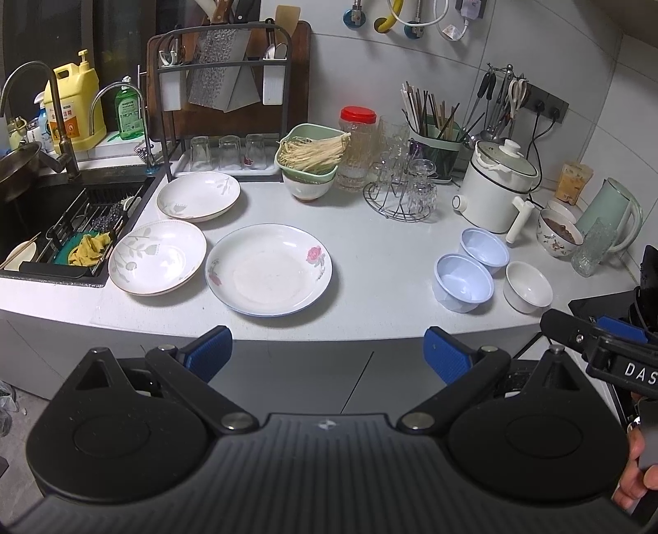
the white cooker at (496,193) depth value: 0.62 metres.
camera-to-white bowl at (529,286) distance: 0.55 metres.
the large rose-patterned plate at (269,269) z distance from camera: 0.51 metres.
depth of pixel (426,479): 0.04 metres.
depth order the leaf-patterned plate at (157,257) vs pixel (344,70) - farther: Pixel (344,70).
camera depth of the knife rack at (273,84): 0.57 metres.
